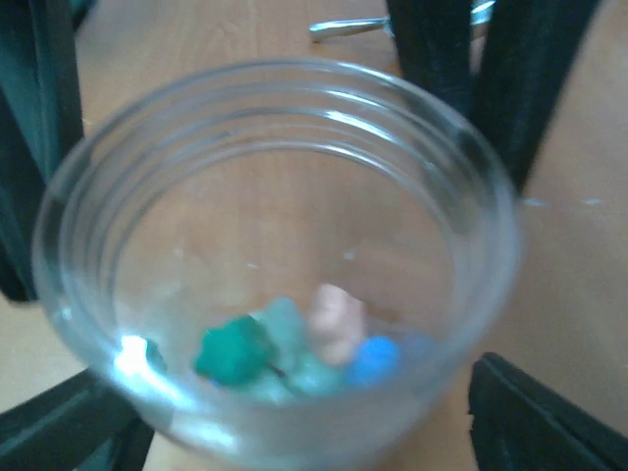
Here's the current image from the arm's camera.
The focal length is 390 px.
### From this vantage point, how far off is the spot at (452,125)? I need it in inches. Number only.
2.6

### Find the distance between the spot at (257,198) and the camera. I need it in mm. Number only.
220

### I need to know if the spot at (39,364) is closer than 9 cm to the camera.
No.

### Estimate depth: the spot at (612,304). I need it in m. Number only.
0.189

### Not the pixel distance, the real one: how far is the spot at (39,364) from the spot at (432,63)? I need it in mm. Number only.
181

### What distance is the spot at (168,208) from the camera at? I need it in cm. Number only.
21.2

